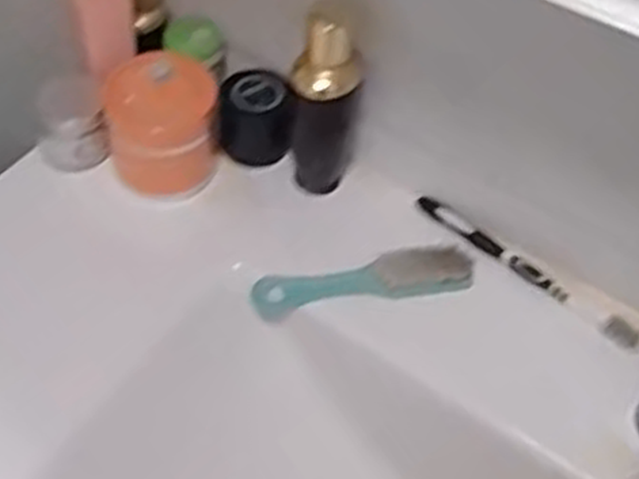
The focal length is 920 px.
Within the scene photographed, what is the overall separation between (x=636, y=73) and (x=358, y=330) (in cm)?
28.7

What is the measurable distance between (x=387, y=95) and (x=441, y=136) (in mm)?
52

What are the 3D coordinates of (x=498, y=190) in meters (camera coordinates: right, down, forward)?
(0.139, -0.040, 0.731)

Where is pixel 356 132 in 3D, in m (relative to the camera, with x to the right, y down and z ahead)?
(0.029, -0.085, 0.726)

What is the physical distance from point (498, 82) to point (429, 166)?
86mm

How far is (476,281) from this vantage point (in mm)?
712

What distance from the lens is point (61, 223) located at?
0.72 metres

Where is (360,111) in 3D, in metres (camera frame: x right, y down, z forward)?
(0.032, -0.100, 0.719)

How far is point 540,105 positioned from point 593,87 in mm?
39

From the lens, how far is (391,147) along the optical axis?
0.73m

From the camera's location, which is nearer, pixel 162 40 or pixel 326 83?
pixel 326 83

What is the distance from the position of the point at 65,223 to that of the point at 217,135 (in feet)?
0.47

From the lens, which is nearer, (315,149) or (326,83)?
(326,83)

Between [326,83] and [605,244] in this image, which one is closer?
[326,83]

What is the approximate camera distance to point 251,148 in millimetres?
745

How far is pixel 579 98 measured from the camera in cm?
68.4

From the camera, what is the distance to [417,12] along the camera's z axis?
680 mm

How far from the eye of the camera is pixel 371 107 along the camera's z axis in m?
0.72

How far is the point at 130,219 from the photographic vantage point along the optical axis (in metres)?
0.73

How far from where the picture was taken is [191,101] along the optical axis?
2.180 feet

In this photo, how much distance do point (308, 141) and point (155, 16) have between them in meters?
0.17
